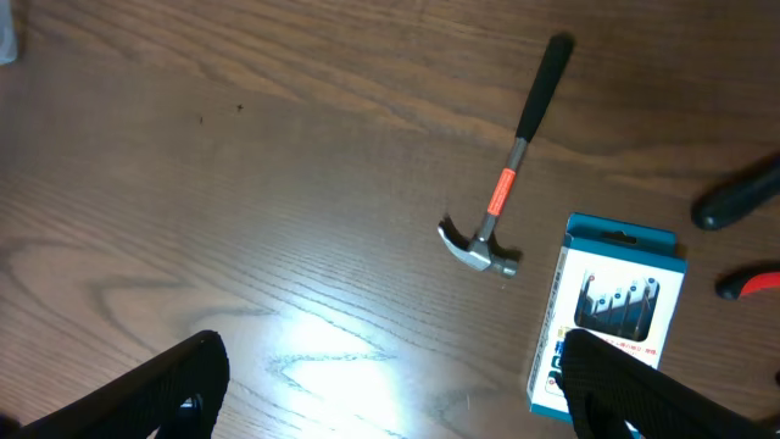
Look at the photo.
- the box seen at column 618, row 270 offset from gripper (L/R) (cm): right: 16.0
- lateral correction for the hammer (cm): right: 6.8
